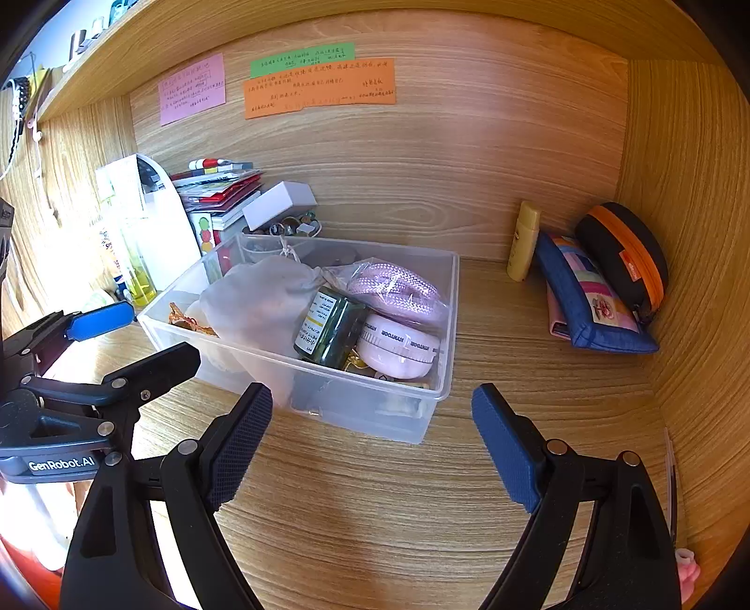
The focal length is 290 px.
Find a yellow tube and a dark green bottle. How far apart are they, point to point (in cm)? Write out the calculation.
Yellow tube: at (523, 241), depth ≈ 31.0 cm
Dark green bottle: at (330, 326), depth ≈ 19.5 cm
Gap across the image ≈ 23.3 cm
Depth gap = 31.0 - 19.5 = 11.5 cm
Distance = √(gap across the image² + depth gap²) = √(23.3² + 11.5²) = 26.0 cm
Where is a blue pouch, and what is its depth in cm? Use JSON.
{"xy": [589, 300], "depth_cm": 21.7}
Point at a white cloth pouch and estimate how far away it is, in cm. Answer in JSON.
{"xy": [262, 300], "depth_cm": 19.9}
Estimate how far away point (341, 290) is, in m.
0.20
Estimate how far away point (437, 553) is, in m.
0.13
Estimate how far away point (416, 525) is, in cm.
14.6
